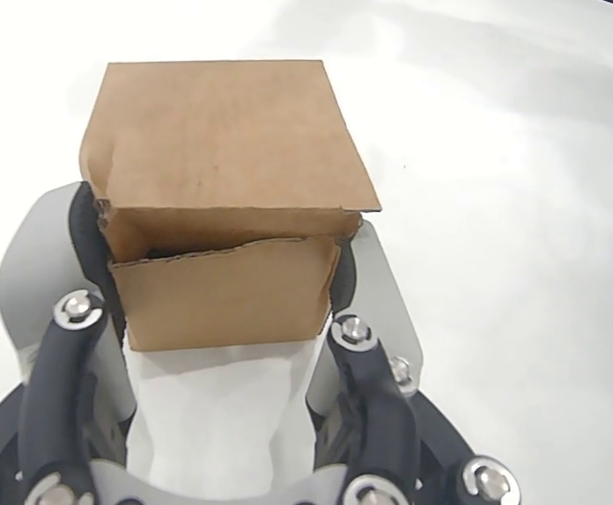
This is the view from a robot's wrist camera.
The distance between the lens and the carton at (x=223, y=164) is 114 mm.
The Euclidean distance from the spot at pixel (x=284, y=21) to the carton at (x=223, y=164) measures 266 mm.
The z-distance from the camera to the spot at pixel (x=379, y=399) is 82 mm.
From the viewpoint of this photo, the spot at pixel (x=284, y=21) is 326 mm away.
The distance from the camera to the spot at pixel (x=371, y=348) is 92 mm.
